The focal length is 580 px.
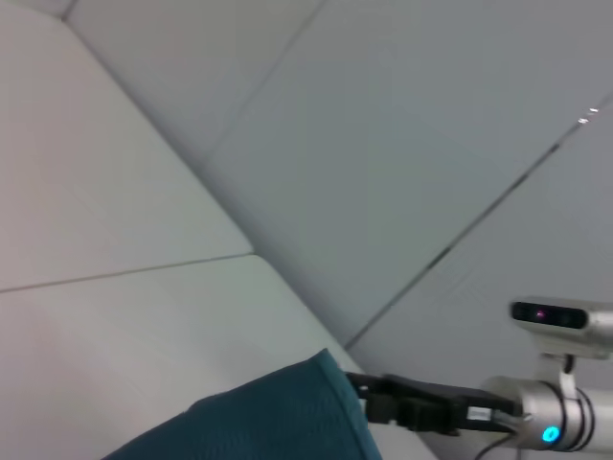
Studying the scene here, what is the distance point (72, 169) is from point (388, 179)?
42.9 centimetres

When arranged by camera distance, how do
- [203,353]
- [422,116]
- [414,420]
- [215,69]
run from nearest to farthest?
[414,420] → [203,353] → [422,116] → [215,69]

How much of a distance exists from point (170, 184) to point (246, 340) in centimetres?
30.1

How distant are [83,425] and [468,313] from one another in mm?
534

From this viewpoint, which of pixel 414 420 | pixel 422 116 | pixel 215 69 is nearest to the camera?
pixel 414 420

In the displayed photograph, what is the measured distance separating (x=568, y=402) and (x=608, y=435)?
45mm

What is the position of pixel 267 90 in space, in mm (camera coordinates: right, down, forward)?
(-51, -227, 926)

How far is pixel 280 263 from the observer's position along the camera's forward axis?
938 mm

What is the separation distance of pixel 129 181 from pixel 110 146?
7.9cm

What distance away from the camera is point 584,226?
739 millimetres

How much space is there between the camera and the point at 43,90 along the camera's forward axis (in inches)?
33.05

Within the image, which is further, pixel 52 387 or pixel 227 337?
pixel 227 337

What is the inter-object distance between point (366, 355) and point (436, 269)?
0.564 feet

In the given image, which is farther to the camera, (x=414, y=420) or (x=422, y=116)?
(x=422, y=116)

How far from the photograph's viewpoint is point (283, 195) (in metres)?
0.93

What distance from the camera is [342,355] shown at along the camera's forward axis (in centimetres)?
83.7

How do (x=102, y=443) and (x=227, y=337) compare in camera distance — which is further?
(x=227, y=337)

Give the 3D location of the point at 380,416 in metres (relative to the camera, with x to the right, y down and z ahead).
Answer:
(0.063, 0.144, 0.461)

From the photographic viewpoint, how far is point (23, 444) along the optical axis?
423 millimetres

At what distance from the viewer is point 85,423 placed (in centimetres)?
47.1

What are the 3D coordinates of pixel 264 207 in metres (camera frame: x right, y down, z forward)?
(-0.057, -0.043, 0.945)

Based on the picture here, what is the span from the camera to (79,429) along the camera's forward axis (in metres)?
0.46

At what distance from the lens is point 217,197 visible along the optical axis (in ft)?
3.21
